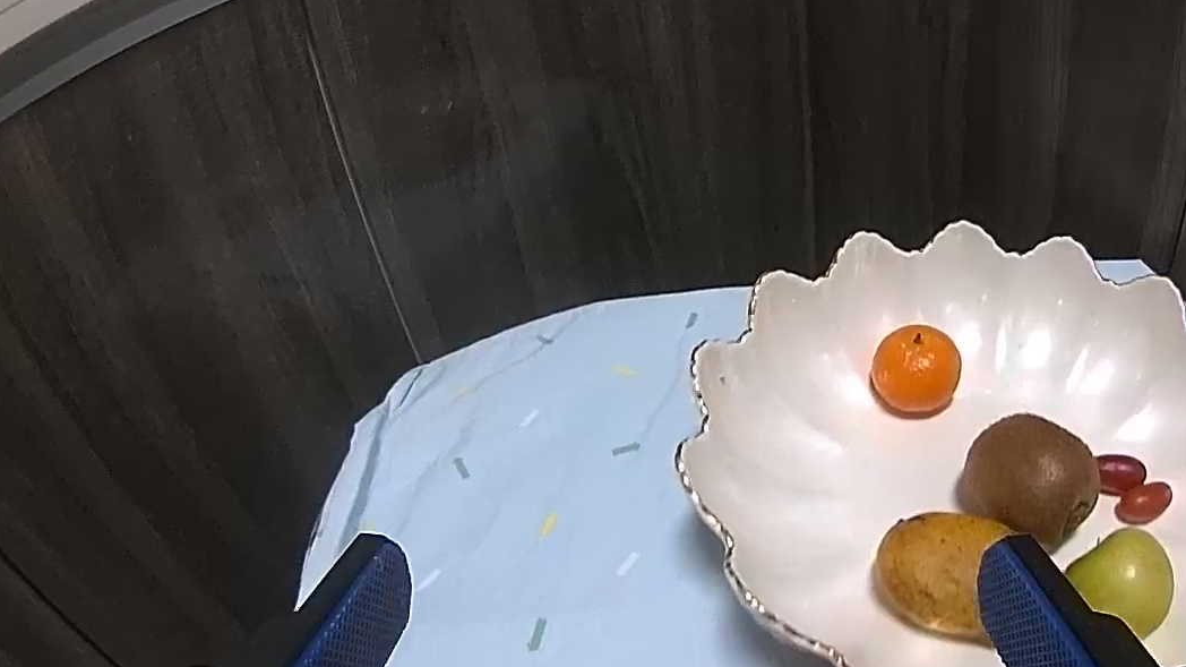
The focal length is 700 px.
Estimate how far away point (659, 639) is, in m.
0.270
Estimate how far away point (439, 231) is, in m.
0.475
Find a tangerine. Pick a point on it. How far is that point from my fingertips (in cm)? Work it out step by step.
Where the fingertips would meet: at (691, 522), depth ≈ 13.1 cm
Tangerine: at (914, 368), depth ≈ 33.2 cm
Ahead = object depth - fingertip depth = 33.2 - 13.1 = 20.1 cm
Right of the fingertips ≈ 11.0 cm
Down from the fingertips ≈ -2.1 cm
Total distance = √(ahead² + right² + down²) = √(20.1² + 11.0² + (-2.1)²) = 23.0 cm
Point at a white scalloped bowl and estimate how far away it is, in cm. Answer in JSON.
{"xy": [793, 479], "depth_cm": 31.6}
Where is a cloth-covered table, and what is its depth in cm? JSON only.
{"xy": [522, 479], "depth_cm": 34.6}
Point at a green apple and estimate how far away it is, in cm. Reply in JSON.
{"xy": [1127, 581], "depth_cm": 20.9}
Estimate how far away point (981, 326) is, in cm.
36.4
